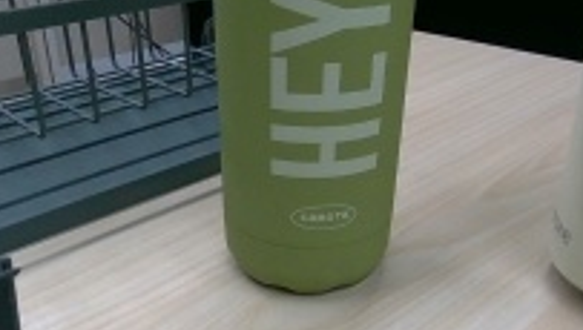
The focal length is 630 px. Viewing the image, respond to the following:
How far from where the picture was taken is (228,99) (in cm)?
22.5

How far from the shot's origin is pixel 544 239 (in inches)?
11.37

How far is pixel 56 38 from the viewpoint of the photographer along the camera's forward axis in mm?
1696

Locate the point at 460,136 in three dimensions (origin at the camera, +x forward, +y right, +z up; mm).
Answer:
(407, 107, 17)

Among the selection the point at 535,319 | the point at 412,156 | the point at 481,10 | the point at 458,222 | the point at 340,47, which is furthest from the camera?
the point at 481,10

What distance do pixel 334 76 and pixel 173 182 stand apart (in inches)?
5.96

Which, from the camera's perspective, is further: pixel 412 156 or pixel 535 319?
pixel 412 156

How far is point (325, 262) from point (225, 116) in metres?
0.067

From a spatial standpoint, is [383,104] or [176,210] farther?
[176,210]

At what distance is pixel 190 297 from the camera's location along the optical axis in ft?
0.811

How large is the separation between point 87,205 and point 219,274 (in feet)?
0.265

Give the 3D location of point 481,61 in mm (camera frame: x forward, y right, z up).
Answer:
(564, 165, 89)

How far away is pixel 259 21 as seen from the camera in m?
0.203

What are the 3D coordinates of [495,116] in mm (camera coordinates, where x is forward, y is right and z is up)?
(439, 139, 32)

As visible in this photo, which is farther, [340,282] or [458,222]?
[458,222]

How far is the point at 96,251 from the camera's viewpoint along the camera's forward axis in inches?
10.98

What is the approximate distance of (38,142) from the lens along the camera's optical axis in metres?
0.321

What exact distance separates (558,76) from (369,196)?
0.358 meters

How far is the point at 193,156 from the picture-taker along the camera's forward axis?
0.339 metres

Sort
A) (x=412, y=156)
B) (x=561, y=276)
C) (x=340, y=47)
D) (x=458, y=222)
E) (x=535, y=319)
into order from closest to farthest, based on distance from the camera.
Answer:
(x=340, y=47) < (x=535, y=319) < (x=561, y=276) < (x=458, y=222) < (x=412, y=156)

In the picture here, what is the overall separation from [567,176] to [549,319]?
0.178ft

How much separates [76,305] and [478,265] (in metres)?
0.170

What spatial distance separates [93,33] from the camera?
177.4cm
